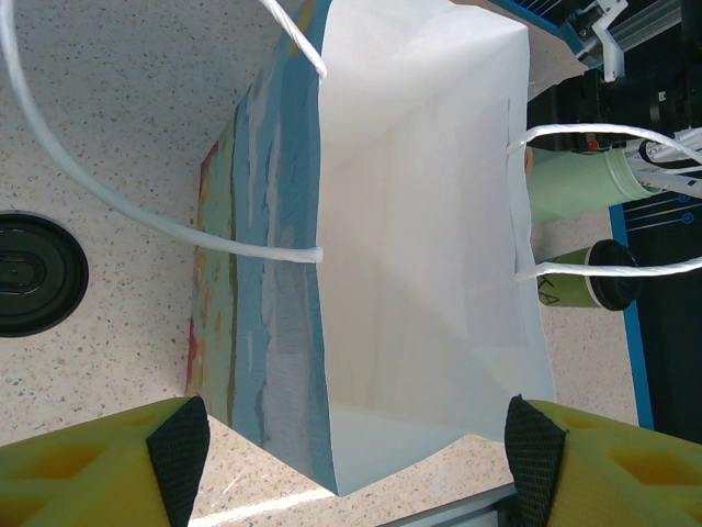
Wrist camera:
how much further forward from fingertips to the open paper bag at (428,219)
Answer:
The axial distance from the jaws to the open paper bag at (428,219) is 186 mm.
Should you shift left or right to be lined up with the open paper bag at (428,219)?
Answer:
To line up with the open paper bag at (428,219), the gripper must shift right.
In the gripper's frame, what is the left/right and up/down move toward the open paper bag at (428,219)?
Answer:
In the end effector's frame, pointing the fingers straight at the open paper bag at (428,219) calls for a shift of 44 mm right and 25 mm down.
